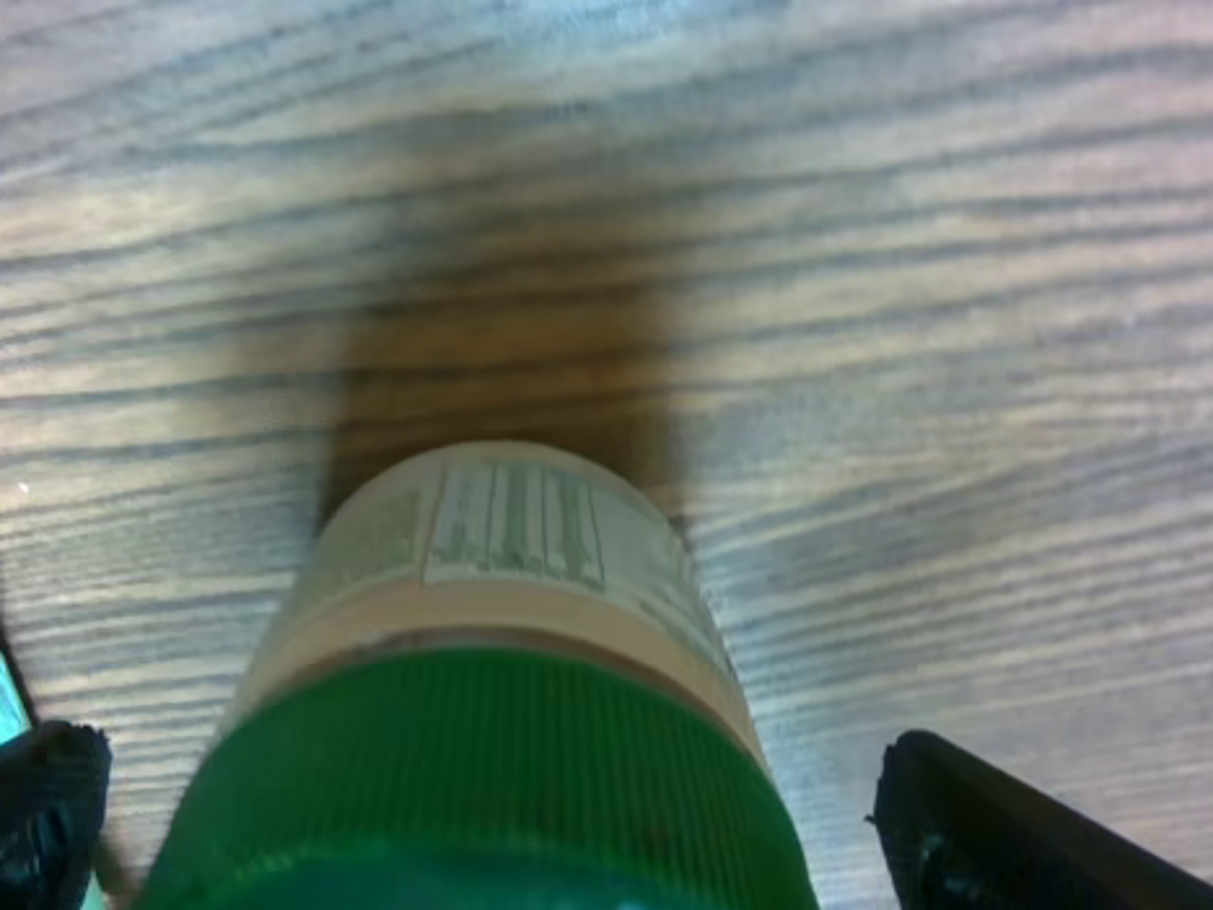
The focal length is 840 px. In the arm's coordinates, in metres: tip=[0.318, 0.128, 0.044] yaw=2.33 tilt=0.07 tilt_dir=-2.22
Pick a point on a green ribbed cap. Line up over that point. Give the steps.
Green ribbed cap: at (488, 753)
Where the gripper would land: (500, 561)
Error right in the picture ≈ 0.000 m
Error up in the picture ≈ 0.022 m, ignoring height (the point only appears below the landing spot because of the viewpoint)
Picture right, in the arm's axes = (cos(yaw), sin(yaw)) = (cos(2.33), sin(2.33)) = (-0.688, 0.725)
Picture up, in the arm's axes = (-sin(yaw), cos(yaw)) = (-0.725, -0.688)
Move = error right × picture right + error up × picture up = 0.000 × (-0.688, 0.725) + 0.022 × (-0.725, -0.688) = (-0.016, -0.015) m
Target = tip + move = (0.318, 0.128) + (-0.016, -0.015) = (0.302, 0.113) m
Distance to move = √((-0.016)² + (-0.015)²) = 0.022 m
Lined up before the move (within 0.02 m)? 0.022 ≥ 0.02, so no
